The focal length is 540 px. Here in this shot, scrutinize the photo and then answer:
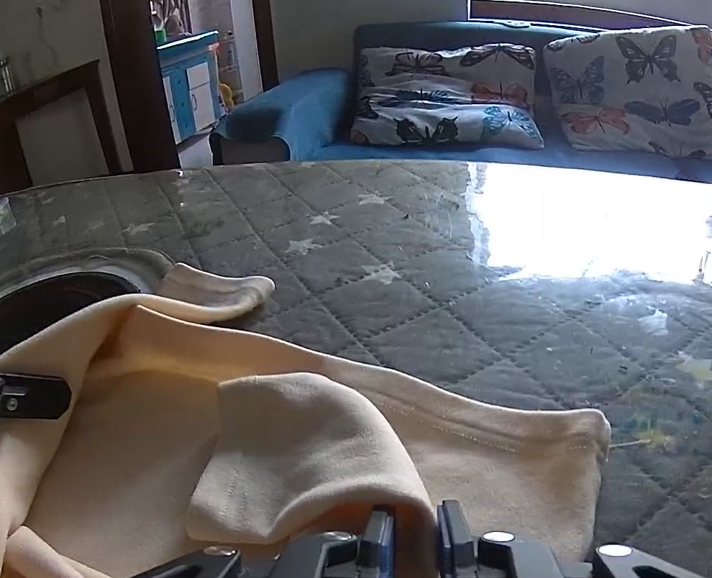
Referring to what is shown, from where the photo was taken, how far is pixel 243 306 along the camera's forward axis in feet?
1.024

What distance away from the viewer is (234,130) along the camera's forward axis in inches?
53.49

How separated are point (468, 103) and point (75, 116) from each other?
1.888 meters

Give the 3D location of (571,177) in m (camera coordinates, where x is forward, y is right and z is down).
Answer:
(0.459, 0.194, -0.108)

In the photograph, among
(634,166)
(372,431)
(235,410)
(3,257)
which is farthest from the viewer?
(634,166)

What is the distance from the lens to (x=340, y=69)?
6.197ft

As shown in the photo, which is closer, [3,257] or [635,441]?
[635,441]

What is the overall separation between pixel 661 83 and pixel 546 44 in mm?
414

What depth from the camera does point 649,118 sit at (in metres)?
1.514

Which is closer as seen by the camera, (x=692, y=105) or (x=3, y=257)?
(x=3, y=257)

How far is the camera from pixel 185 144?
3147 millimetres

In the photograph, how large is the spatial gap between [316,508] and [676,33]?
75.22 inches

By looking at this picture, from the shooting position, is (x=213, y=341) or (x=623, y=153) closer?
(x=213, y=341)

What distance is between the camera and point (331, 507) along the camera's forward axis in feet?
0.442

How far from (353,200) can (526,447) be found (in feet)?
0.940

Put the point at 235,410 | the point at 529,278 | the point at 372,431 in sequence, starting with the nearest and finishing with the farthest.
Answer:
the point at 372,431 < the point at 235,410 < the point at 529,278

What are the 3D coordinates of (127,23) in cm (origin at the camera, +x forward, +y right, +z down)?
(216.0, -109.8, -130.4)

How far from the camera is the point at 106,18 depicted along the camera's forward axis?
2.089 metres

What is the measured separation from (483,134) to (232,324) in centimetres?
139.4

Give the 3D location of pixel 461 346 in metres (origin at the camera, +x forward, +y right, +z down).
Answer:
(0.267, 0.053, 0.029)

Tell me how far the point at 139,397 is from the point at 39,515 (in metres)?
0.078

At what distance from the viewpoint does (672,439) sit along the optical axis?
198mm

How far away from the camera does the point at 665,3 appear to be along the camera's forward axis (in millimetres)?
1942
